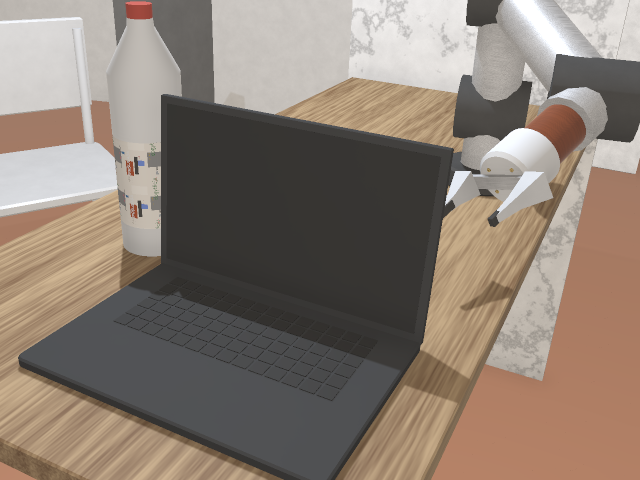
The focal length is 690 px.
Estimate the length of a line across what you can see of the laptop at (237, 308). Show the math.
Actual size: about 33.3 cm
Endpoints: (183, 436), (317, 123)
Size in the image = sqrt((317 - 183)^2 + (436 - 123)^2) = 340 px
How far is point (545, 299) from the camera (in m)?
1.846
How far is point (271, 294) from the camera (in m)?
0.799
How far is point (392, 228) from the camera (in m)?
0.703
